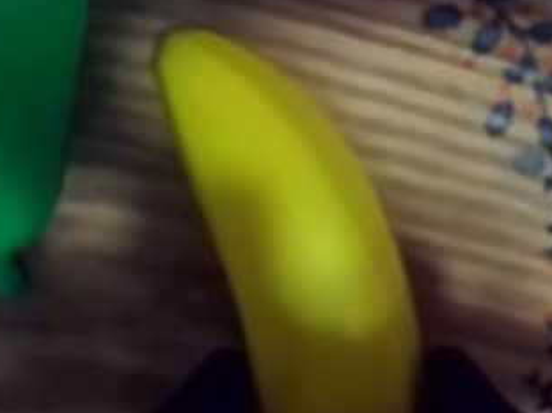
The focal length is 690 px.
**Is the surface at (449, 77) in excess of 80 mm from the lens?**
yes

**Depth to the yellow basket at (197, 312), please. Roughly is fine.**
I can't see the yellow basket here.

